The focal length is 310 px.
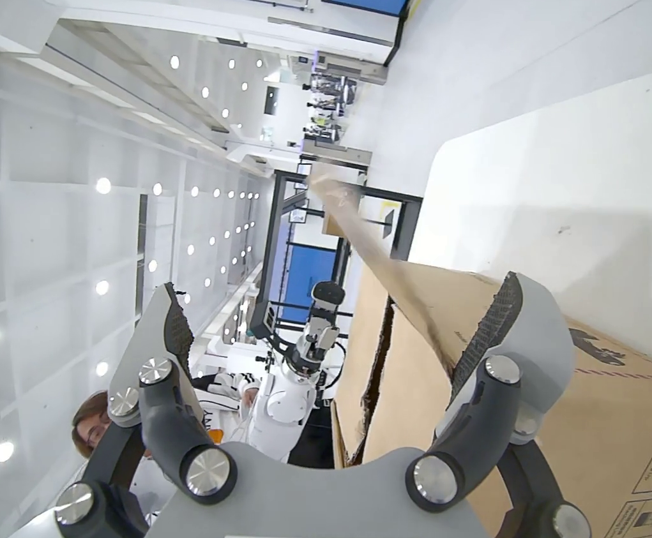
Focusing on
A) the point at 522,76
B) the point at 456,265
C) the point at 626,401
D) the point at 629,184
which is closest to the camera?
the point at 626,401

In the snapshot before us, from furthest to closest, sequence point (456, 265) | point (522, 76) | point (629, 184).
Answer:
1. point (522, 76)
2. point (456, 265)
3. point (629, 184)

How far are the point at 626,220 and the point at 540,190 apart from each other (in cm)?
10.7

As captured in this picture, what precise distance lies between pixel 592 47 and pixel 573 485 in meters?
1.434

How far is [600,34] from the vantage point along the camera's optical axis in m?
0.921

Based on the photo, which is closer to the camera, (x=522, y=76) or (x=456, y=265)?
(x=456, y=265)

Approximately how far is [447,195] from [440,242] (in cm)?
8.5

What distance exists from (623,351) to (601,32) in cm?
133.0

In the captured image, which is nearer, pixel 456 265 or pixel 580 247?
pixel 580 247

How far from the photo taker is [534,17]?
1.282 metres

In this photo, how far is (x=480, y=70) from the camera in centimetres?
176.9

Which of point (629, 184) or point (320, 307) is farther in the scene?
point (320, 307)

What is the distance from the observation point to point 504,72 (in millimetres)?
1511

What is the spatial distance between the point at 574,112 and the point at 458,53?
241.6 centimetres

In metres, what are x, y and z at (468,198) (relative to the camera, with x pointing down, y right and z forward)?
(-0.106, 0.216, 0.467)

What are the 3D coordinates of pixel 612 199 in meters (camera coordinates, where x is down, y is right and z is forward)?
(-0.056, 0.233, 0.233)

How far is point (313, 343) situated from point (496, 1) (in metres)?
2.254

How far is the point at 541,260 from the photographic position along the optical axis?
30.7 cm

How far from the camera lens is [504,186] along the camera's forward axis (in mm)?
378

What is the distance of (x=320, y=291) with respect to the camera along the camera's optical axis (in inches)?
20.75

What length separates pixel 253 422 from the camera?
0.610 metres

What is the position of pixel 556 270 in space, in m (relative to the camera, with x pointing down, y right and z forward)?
(0.003, 0.221, 0.285)

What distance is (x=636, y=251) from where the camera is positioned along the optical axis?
209mm
